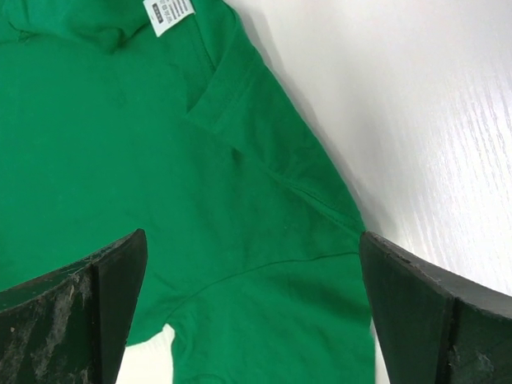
Relative to the end effector, the small white tag at [167, 4] falls on the left.
From the hand's current position, the green cloth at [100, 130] is to the left.
To be level with the small white tag at [167, 4], the gripper must still advance 0.18 metres.
The green cloth sits 0.30 metres from the camera.
